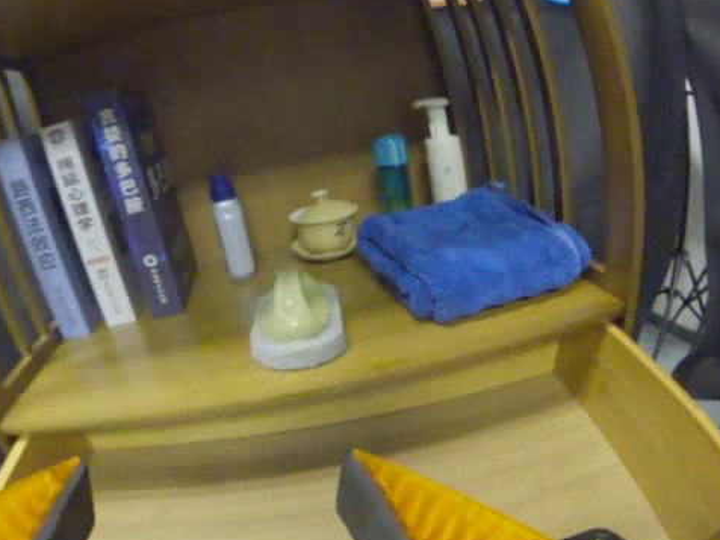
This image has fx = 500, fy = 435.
The vector from the blue cap at <223, 188> to the white pump bottle at <445, 150> has a length of 27 cm.
The direct distance between the folded blue towel at <471, 251> and the small lidded teacup at <325, 224> works out to 20 cm.
The nearer to the camera, of the blue cap at <223, 188> and the folded blue towel at <471, 251>, is the folded blue towel.
From where the picture was taken, the point at <359, 292> is about 49 cm away.
The z-distance from the camera to the white pump bottle at <445, 150> is 59 cm.
Between the point at <555, 481> and the small lidded teacup at <325, 224>, the greater distance from the camera belongs to the small lidded teacup at <325, 224>.
Out of the countertop at <141, 380> and the point at <132, 342>, closest to the camera is the countertop at <141, 380>.
